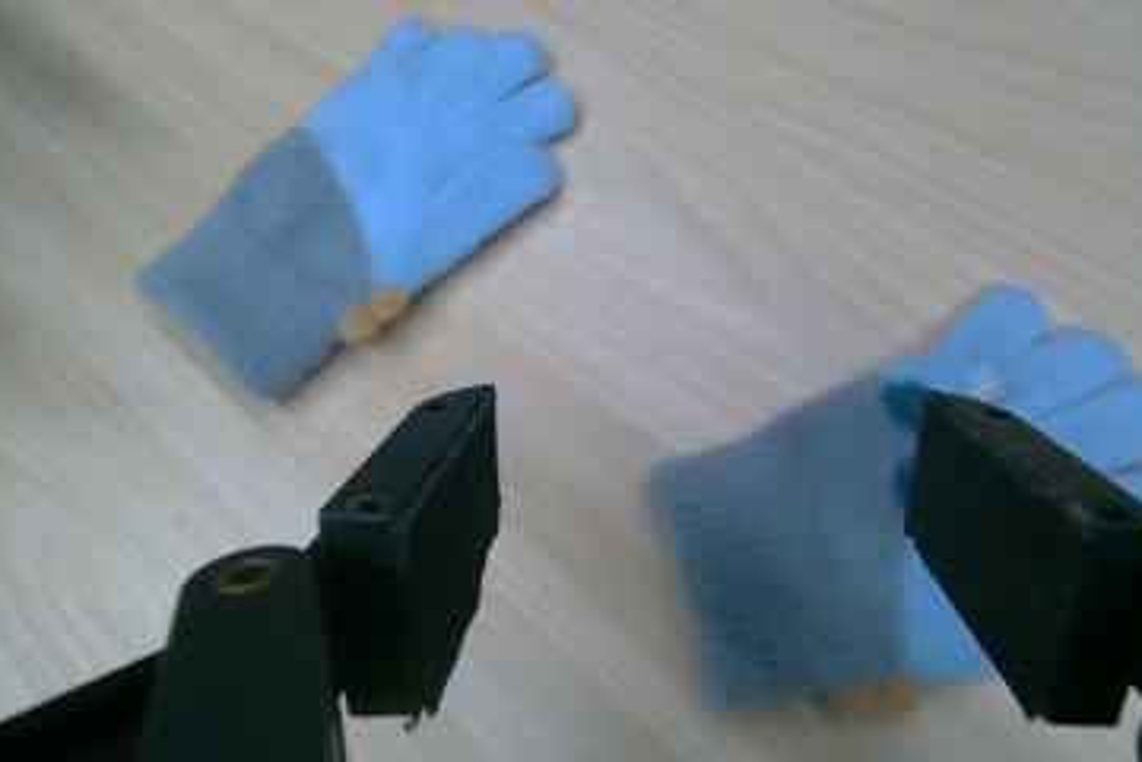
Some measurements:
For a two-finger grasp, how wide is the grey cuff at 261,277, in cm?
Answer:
5.4 centimeters
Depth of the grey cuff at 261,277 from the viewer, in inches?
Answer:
7.3 inches
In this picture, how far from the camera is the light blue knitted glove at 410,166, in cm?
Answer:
20.2 centimeters
